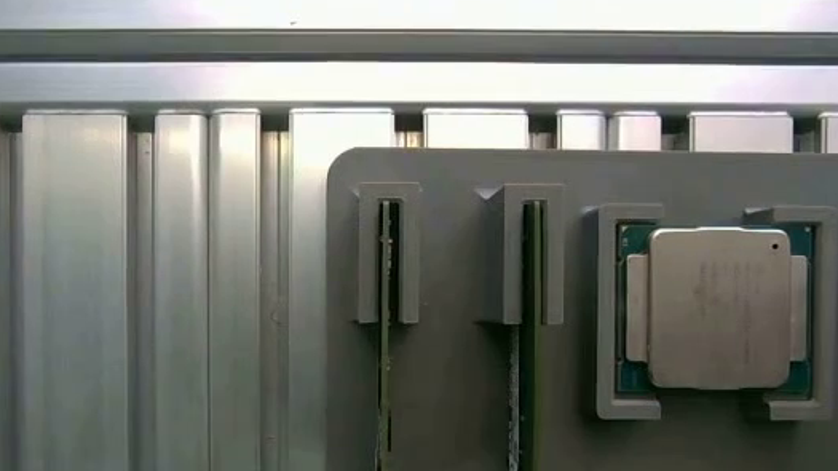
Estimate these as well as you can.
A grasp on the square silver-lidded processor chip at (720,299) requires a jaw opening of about 38 mm.
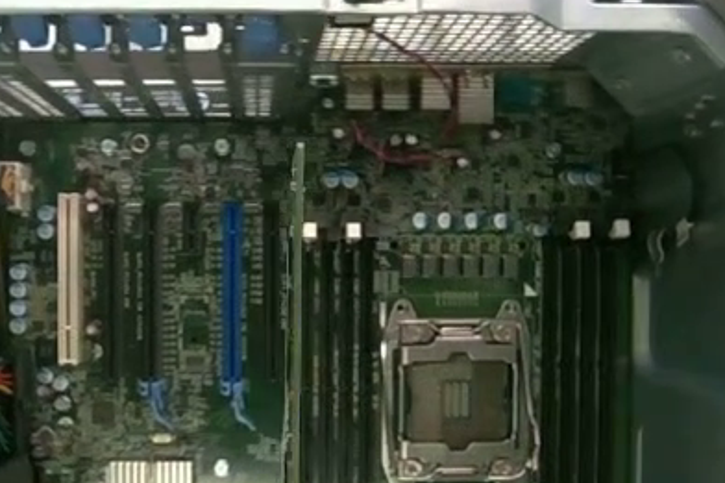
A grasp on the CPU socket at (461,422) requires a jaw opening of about 77 mm.
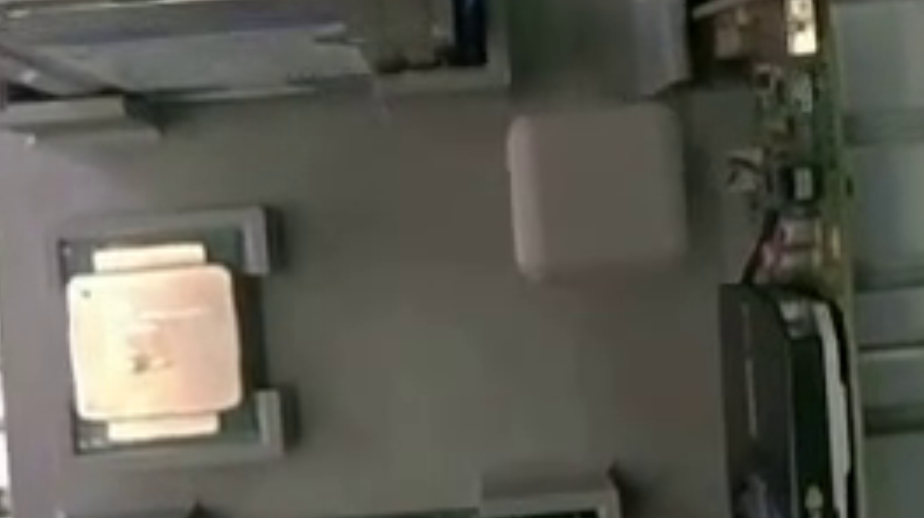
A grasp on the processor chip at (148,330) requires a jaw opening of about 44 mm.
